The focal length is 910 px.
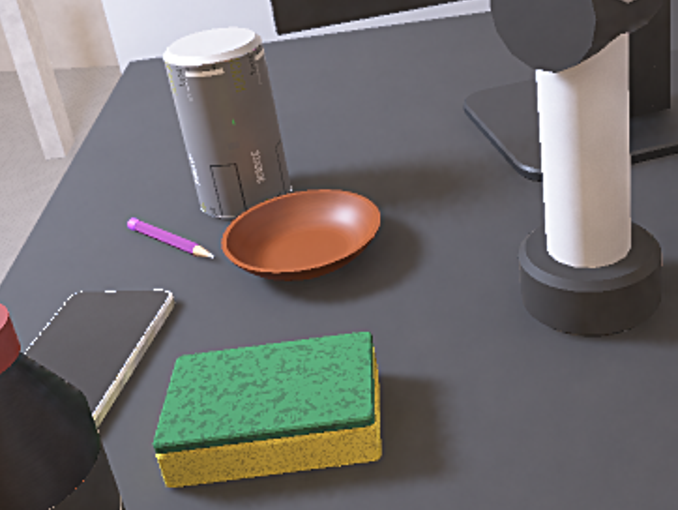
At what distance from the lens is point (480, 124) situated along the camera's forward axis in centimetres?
70.6

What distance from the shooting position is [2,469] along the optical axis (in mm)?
304

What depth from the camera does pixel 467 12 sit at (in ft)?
3.209

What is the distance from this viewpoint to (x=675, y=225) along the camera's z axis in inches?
21.78

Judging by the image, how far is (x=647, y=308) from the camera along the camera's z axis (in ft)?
1.547

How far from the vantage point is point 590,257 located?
18.34 inches

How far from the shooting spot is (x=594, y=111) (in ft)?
1.388

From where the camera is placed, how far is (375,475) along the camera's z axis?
16.62 inches

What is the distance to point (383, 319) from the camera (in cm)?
52.1
